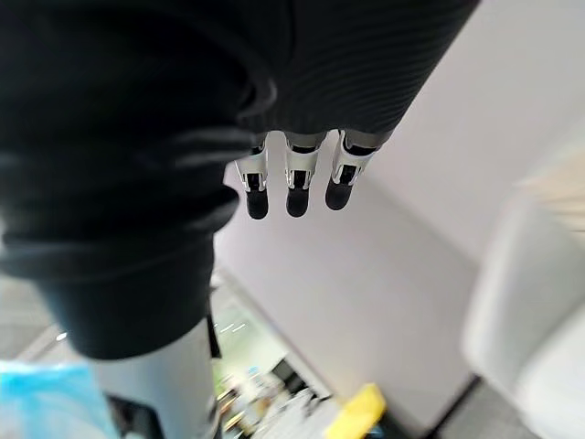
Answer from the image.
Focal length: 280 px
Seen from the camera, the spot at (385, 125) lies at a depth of 8.0 cm.
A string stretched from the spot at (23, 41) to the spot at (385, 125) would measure 7.8 cm.
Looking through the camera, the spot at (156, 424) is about 6.8 cm away.
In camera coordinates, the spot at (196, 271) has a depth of 6.4 cm.
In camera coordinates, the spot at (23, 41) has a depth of 3.5 cm.
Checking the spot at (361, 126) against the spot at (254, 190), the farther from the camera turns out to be the spot at (254, 190).
